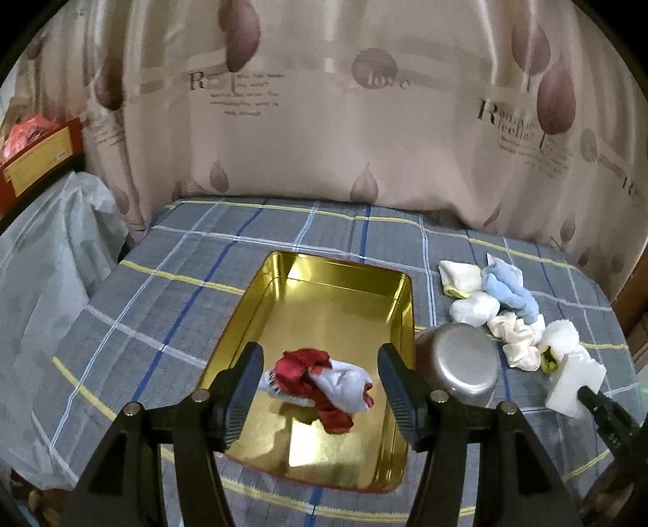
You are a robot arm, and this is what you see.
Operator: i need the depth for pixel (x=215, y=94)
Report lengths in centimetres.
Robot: 33.7 cm
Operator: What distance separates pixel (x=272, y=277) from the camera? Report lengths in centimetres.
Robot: 31.1 cm
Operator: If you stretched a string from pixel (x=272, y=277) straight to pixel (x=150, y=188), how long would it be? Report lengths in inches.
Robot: 15.9 in
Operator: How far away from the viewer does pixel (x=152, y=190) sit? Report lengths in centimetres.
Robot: 44.8 cm
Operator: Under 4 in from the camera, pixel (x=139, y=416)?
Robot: Yes
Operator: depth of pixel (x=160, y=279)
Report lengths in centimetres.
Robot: 32.5 cm
